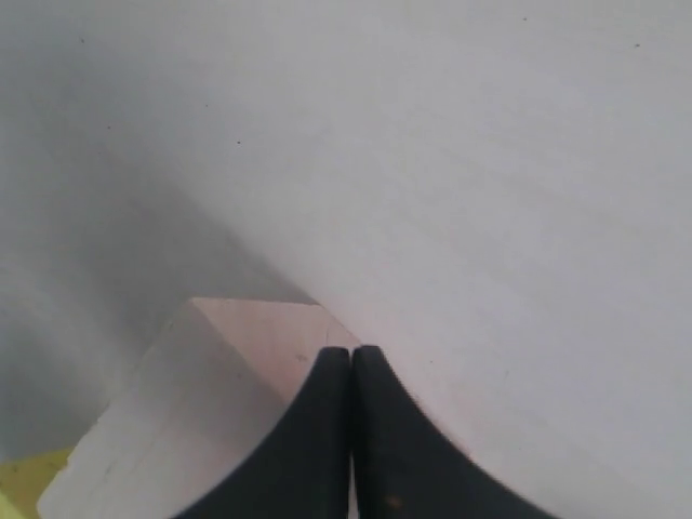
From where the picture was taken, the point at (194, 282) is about 245 mm away.
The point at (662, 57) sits 175 mm from the camera.
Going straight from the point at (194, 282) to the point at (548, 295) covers 153 mm.
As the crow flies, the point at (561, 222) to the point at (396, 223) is 59 mm.
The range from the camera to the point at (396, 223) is 207 mm.
